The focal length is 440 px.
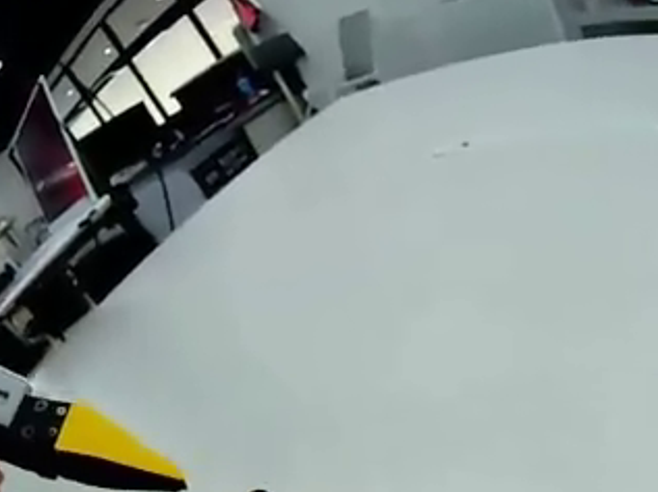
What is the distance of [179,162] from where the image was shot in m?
2.044

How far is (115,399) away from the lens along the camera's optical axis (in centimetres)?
32.3

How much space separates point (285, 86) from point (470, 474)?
8.533 ft

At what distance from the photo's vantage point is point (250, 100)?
2.582m

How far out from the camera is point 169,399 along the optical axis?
0.289 metres

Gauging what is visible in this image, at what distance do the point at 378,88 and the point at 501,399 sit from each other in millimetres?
1014

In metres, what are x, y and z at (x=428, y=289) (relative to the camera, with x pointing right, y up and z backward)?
(0.063, -0.026, -0.272)

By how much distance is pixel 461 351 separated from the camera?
0.214 m

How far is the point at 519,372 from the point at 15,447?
217mm

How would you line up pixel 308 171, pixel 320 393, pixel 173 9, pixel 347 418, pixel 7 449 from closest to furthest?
pixel 7 449 < pixel 347 418 < pixel 320 393 < pixel 308 171 < pixel 173 9

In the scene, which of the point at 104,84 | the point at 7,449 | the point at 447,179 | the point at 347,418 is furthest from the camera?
the point at 104,84

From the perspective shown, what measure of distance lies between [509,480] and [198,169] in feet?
7.064

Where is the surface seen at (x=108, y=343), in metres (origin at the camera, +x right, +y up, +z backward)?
(-0.245, -0.102, -0.438)

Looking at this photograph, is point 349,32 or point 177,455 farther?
point 349,32

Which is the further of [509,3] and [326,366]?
[509,3]

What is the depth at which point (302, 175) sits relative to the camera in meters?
0.632

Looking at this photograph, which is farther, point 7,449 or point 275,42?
point 275,42

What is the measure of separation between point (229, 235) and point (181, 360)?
24.0 cm

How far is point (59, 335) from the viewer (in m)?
3.044

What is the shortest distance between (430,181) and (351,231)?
0.310ft

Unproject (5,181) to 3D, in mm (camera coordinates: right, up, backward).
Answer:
(-3857, 1010, -4299)

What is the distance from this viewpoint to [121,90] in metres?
3.935

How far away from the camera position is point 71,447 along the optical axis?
0.119 m
